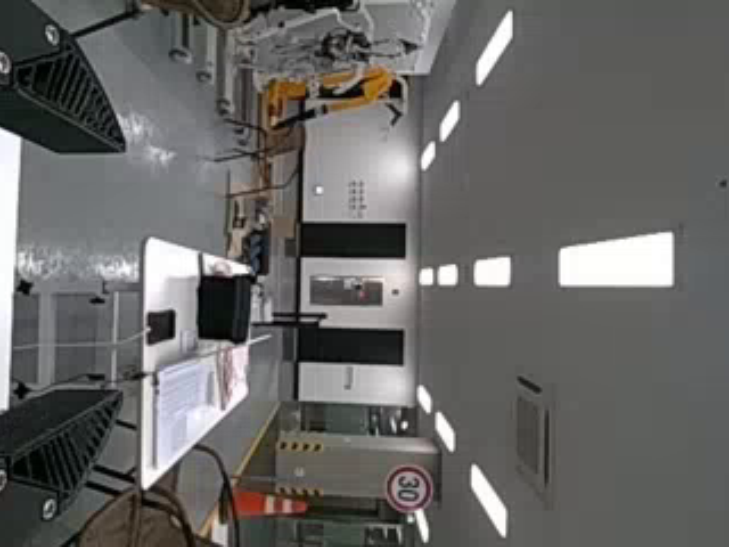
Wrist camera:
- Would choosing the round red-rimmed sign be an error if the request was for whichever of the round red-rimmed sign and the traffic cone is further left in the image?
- yes
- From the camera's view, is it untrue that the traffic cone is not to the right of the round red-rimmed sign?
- no
